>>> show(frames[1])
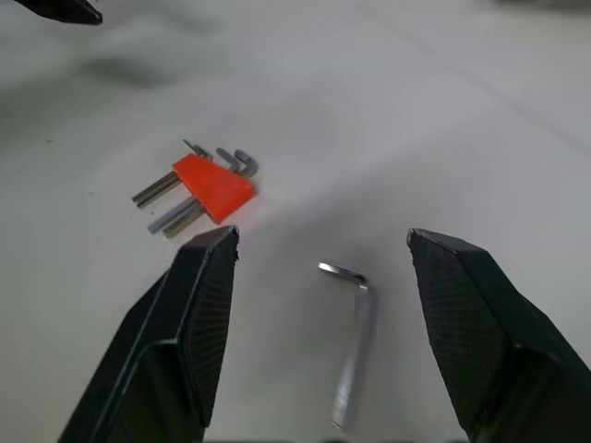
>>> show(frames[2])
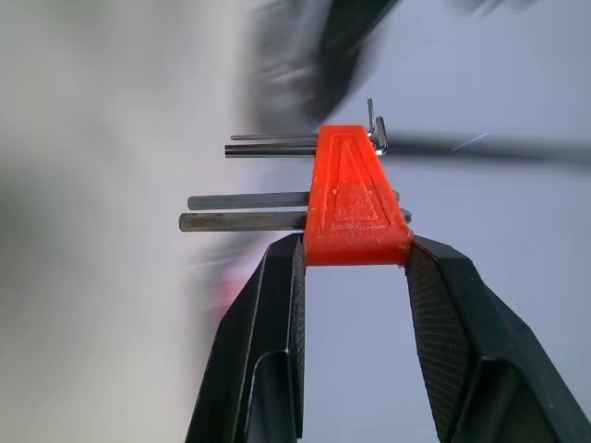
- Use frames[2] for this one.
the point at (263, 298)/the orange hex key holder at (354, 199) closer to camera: the point at (263, 298)
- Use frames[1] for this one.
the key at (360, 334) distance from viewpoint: 16cm
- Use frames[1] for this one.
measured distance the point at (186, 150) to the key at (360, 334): 15cm
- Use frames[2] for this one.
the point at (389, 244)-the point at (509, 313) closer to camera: the point at (509, 313)
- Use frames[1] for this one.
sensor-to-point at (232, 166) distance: 21cm
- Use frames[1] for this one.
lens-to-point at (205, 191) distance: 20cm
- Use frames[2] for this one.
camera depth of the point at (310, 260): 9cm
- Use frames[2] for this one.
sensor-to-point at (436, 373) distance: 7cm
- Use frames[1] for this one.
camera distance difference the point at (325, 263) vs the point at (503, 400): 12cm
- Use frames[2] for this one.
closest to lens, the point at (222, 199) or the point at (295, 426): the point at (295, 426)
